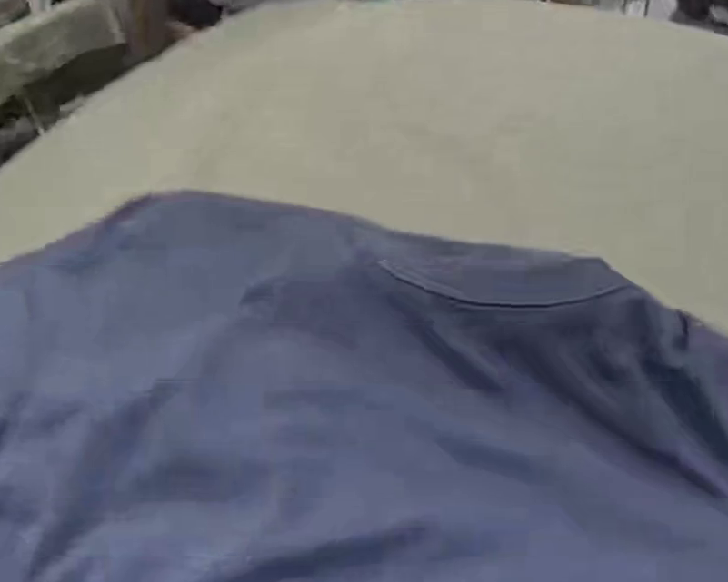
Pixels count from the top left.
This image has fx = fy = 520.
Roughly how much farther back than pixel <258, 340> is pixel <603, 12>? Use cm.
Answer:
Around 47.6 centimeters, I think.
what depth is pixel <380, 513> at
Use cm.
Answer:
The camera is 13.5 centimeters from pixel <380, 513>.
Of pixel <668, 536> and pixel <673, 222>, which has the smaller depth?
Answer:
Should be pixel <668, 536>.
Pixel <559, 462> or pixel <134, 44>, which one's closer?
Answer:
Pixel <559, 462> is closest.
What's the as-the-crow-flies distance from pixel <559, 462> to pixel <134, 44>? Use cm.
Answer:
Around 178.6 centimeters, point to point.
Pixel <673, 222> from pixel <668, 536>, distance? Use cm.
Answer:
About 19.9 centimeters.
